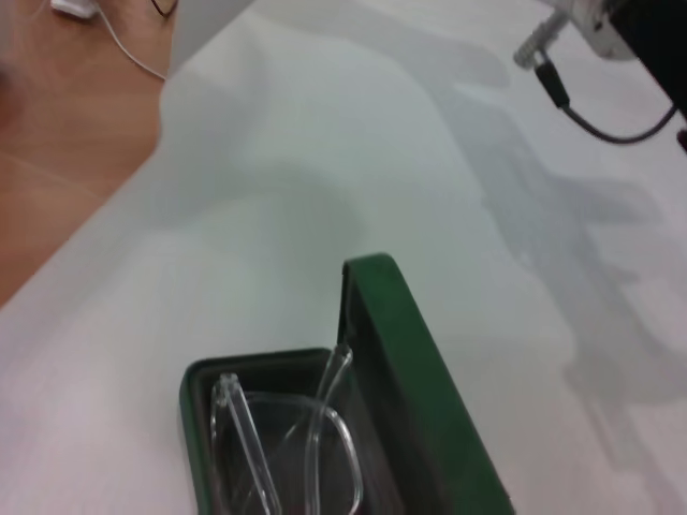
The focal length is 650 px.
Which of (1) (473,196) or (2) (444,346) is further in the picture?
(1) (473,196)

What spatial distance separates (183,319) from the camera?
0.29 metres

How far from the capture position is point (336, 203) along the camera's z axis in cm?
36.9

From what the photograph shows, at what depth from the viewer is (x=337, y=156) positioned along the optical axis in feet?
1.30

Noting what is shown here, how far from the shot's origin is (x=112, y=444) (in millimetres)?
241

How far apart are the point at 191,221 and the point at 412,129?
0.18 meters

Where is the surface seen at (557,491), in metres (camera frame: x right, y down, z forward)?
(0.094, 0.105, 0.297)

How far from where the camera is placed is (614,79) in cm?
60.2

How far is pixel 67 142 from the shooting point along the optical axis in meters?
1.34

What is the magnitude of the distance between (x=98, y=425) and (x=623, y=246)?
0.34 metres

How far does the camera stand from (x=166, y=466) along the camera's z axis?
9.58 inches

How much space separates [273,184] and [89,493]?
18.7 cm

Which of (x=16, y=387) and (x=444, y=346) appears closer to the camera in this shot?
(x=16, y=387)

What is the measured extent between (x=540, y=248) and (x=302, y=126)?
0.548 ft

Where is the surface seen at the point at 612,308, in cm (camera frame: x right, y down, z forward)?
(15.7, 2.9, 39.3)

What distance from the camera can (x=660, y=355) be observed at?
38.1 cm

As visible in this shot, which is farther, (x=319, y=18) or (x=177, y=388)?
(x=319, y=18)
